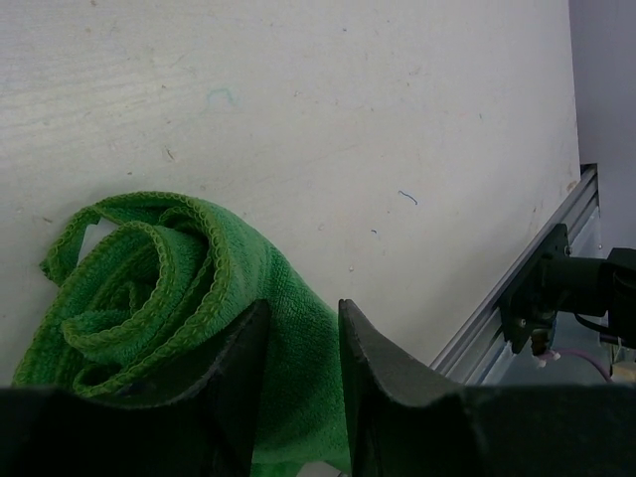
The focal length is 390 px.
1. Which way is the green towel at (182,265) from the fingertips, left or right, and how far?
Probably 3.6 centimetres to the left.
